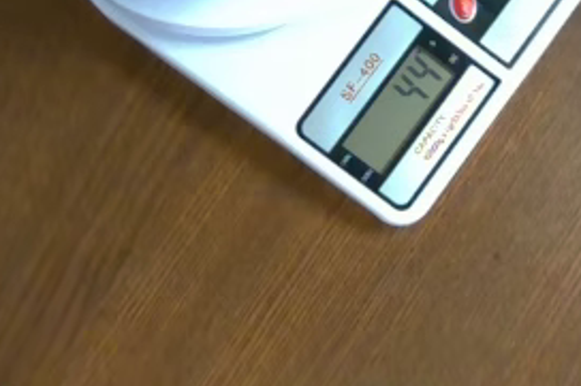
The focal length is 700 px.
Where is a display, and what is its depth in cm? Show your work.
Pixel: (415, 86)
Edge pixels: (361, 160), (437, 58)
Size in pixels = √((437 - 361)² + (160 - 58)²) = 127 px
Physical size ≈ 5.2 cm
Distance = focal length × physical size / size in pixels = 700 × 5.2 / 127 = 28.7 cm
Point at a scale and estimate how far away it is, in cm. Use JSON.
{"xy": [368, 43], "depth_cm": 28.0}
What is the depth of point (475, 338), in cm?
28.9
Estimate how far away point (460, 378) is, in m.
0.287
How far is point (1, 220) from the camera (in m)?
0.295
